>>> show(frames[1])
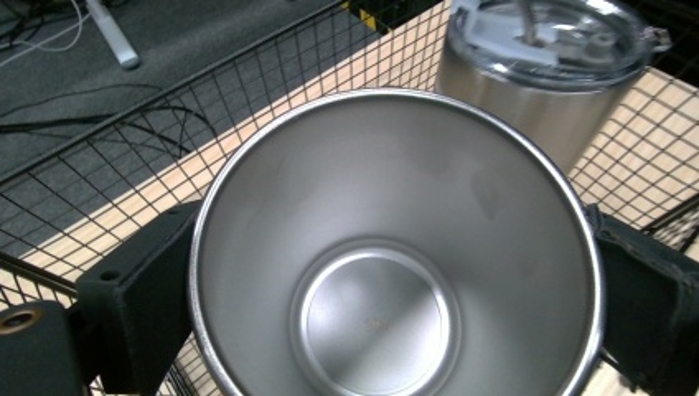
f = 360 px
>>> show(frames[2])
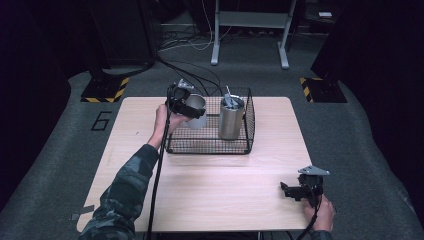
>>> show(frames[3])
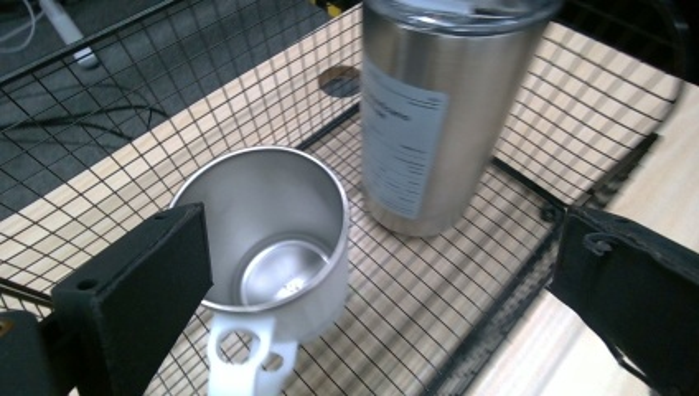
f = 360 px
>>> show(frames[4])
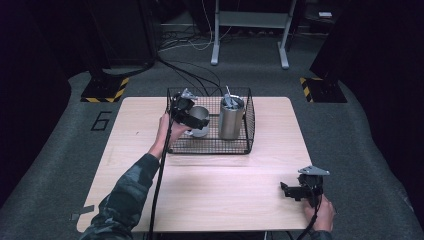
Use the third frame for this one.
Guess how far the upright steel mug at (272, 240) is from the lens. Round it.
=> 26 centimeters
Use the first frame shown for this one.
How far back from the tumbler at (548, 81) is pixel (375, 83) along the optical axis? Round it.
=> 25 centimeters
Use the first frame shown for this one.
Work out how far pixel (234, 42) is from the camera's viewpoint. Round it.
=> 145 centimeters
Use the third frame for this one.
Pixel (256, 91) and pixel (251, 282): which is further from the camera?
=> Pixel (256, 91)
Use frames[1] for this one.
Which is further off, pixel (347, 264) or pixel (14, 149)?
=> Pixel (14, 149)
